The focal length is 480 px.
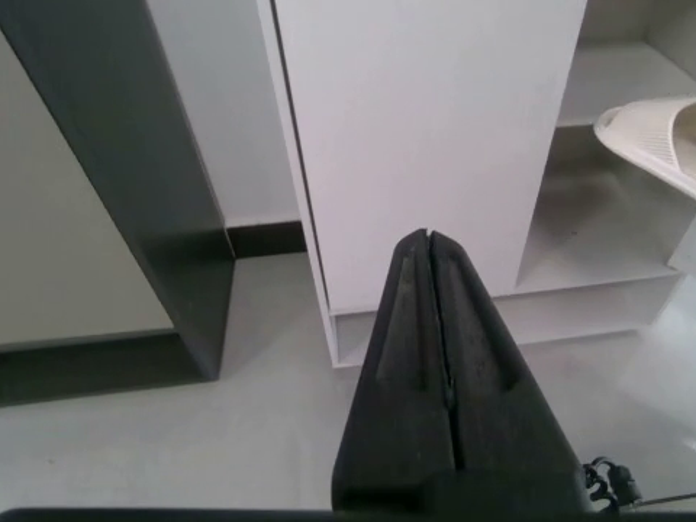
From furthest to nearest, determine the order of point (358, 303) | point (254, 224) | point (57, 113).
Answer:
point (254, 224)
point (358, 303)
point (57, 113)

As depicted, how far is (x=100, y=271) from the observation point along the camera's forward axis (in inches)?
20.67

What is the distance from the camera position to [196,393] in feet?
2.249

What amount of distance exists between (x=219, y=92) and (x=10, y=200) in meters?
0.311

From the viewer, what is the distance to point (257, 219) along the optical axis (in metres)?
0.832

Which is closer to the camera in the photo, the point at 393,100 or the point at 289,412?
the point at 393,100

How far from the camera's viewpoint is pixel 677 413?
612 millimetres

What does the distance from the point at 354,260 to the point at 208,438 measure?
317 millimetres

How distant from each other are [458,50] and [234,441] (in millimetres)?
538

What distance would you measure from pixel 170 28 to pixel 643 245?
0.689 meters

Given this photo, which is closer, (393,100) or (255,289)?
(393,100)

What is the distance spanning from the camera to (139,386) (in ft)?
2.222

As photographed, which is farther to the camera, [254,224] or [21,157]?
[254,224]

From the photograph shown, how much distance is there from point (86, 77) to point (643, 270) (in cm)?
67.4

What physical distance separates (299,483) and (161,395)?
0.785 ft

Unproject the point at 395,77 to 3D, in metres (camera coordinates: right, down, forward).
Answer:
(0.040, -0.155, 0.399)

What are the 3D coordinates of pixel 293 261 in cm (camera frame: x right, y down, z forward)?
(-9.4, 0.2, 85.6)

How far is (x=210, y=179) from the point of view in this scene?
77.0cm

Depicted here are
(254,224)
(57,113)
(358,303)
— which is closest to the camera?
(57,113)

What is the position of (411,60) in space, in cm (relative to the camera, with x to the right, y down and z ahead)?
(5.3, -16.6, 39.0)

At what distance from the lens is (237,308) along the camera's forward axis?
2.568 feet

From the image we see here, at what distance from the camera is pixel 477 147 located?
0.455m

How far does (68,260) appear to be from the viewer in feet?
1.670
